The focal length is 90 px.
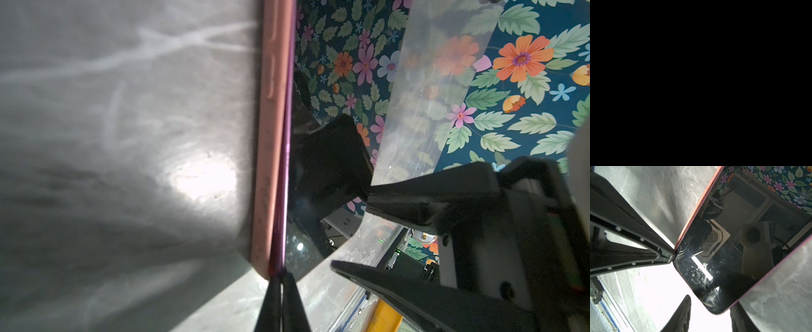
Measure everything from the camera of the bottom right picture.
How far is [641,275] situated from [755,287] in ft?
0.56

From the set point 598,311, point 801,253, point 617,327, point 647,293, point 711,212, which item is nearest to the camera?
point 801,253

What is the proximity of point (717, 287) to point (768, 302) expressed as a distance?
46 mm

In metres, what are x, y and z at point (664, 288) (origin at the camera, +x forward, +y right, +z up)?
(0.143, -0.052, -0.054)

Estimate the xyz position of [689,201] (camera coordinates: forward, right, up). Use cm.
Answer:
(9.6, -1.1, 4.7)

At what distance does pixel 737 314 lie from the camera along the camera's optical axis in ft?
0.24

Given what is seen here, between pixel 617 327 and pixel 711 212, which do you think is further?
pixel 617 327

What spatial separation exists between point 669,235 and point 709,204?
6.0 cm

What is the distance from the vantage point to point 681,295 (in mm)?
128

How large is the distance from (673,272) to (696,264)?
0.04m

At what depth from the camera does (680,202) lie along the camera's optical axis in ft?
0.33

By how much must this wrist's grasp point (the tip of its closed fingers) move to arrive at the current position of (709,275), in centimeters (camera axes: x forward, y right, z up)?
(0.5, 0.3, 2.2)

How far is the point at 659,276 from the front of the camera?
14.3 centimetres

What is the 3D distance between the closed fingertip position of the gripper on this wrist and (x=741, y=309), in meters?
0.03

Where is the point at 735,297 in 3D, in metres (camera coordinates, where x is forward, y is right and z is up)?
(0.088, 0.034, -0.044)

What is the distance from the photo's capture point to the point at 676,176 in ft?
0.32

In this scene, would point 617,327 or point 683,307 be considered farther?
point 617,327

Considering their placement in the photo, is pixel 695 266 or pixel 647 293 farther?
pixel 647 293

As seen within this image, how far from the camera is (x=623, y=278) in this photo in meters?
0.20

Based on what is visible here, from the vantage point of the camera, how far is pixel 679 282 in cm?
12.5

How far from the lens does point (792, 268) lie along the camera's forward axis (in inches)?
2.56

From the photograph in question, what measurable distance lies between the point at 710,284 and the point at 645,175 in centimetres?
14.7

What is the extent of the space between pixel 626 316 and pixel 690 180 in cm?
28.4

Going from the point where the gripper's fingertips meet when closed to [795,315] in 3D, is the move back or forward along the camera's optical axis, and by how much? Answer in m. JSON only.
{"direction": "back", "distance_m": 0.025}

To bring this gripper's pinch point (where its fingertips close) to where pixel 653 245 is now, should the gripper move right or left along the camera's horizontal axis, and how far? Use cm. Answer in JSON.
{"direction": "left", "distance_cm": 4.7}

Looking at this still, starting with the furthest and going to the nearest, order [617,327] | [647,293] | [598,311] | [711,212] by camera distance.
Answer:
[598,311] > [617,327] > [647,293] > [711,212]

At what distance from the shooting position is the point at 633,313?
0.20m
